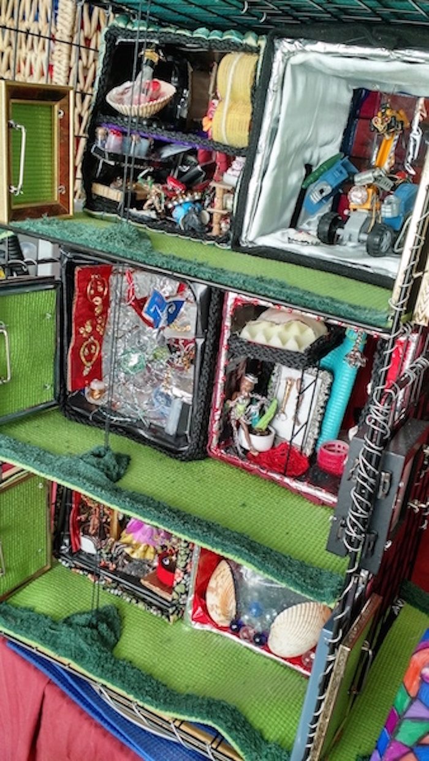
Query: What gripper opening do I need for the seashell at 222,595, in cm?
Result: 3.3 cm
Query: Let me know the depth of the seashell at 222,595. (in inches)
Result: 46.1 in
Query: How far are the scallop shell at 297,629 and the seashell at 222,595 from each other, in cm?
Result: 10.8 cm
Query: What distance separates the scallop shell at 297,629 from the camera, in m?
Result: 1.102 m
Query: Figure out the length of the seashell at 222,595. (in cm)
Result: 7.4 cm
